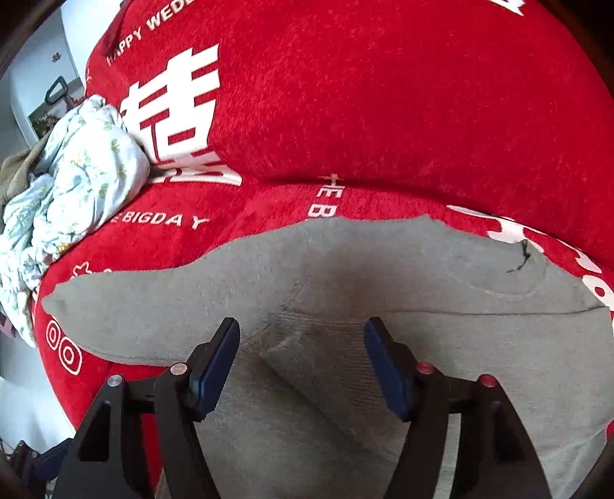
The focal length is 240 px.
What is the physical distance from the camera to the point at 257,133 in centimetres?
27.5

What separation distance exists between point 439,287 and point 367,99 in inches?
7.78

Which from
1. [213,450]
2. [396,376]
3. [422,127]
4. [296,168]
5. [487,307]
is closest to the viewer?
[396,376]

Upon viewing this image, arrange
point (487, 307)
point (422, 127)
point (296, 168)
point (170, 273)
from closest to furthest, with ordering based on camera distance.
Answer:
point (487, 307)
point (422, 127)
point (170, 273)
point (296, 168)

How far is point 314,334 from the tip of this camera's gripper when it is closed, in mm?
43

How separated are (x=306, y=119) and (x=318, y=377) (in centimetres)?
25.9

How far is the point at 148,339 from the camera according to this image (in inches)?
7.49

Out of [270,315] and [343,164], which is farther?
[343,164]

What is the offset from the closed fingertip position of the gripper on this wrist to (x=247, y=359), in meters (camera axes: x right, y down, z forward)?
(-0.040, 0.034, 0.029)

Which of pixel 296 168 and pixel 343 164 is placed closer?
pixel 343 164

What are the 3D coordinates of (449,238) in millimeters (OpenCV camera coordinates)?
(157, -24, 212)

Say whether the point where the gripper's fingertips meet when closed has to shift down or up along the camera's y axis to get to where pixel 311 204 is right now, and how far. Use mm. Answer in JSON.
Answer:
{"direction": "up", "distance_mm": 112}

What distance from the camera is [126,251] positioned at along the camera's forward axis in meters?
0.295

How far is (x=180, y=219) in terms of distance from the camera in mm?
334

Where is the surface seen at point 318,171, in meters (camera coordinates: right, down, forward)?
(0.023, -0.121, 0.297)

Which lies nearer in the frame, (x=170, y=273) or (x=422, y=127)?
(x=422, y=127)

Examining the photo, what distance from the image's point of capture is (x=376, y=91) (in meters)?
0.187

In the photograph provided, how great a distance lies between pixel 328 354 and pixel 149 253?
0.936 feet

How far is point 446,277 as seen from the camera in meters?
0.182

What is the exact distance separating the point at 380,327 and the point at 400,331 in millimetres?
70

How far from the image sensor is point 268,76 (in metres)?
0.235

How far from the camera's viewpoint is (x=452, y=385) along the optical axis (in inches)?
2.59

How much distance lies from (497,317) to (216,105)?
0.446m

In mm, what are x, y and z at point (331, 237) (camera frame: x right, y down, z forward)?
(30, -24, 231)

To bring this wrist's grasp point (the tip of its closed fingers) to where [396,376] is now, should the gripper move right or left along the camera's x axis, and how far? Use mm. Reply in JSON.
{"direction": "right", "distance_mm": 33}

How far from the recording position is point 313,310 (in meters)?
0.181

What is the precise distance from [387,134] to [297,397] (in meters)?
0.255
